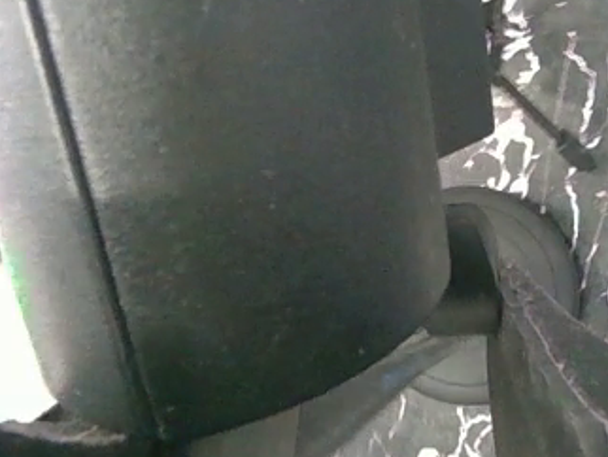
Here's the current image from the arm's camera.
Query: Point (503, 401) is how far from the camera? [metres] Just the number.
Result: 0.120
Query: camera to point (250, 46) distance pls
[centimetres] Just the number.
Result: 6.8
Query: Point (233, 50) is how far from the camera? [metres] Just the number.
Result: 0.067
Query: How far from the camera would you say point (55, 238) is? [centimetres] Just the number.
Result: 7.0
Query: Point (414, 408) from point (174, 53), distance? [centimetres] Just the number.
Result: 39.2
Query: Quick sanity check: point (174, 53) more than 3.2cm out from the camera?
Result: yes
